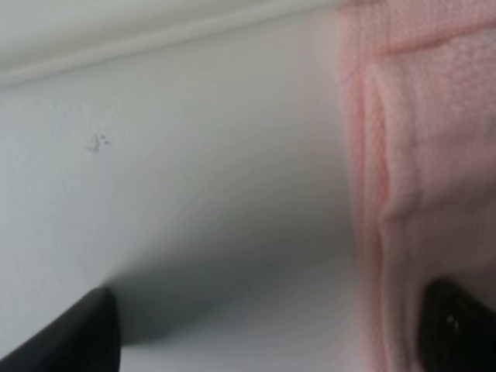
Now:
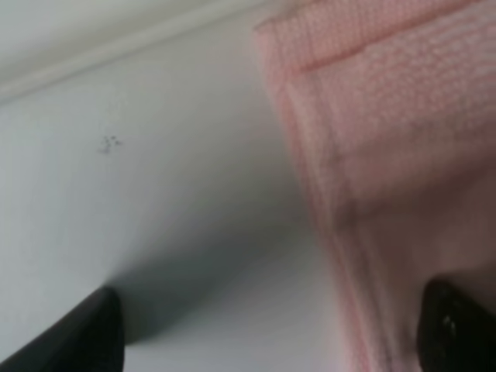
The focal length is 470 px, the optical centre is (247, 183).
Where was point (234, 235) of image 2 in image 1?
[217, 241]
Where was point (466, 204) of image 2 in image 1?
[449, 235]
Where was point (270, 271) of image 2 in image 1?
[248, 281]
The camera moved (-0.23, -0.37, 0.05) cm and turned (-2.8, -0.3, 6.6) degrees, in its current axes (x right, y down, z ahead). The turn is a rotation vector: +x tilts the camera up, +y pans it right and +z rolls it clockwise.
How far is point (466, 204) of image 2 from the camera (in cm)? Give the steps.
Same point in image 1: (449, 235)
Lens distortion: small
With the camera's turn undone = (449, 235) rotated by (2.8, 0.3, -6.6) degrees = (455, 188)
Disparity in y = 188 - 204 = -16 px
Pixels from centre = 188 - 183 = 5 px
Depth = (focal length · move down - pixels from centre · move ahead) / disparity = (470 · (-0.37) - 5 · 0.05) / (-16) = (-173.9 - 0.25) / (-16) = -174.15 / (-16) = 10.9 cm
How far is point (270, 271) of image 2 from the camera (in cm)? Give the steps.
Same point in image 1: (248, 281)
Lens distortion: small
With the camera's turn undone = (248, 281) rotated by (2.8, 0.3, -6.6) degrees = (260, 256)
Disparity in y = 256 - 271 = -15 px
Pixels from centre = 256 - 183 = 73 px
Depth = (focal length · move down - pixels from centre · move ahead) / disparity = (470 · (-0.37) - 73 · 0.05) / (-15) = (-173.9 - 3.65) / (-15) = -177.55 / (-15) = 11.8 cm
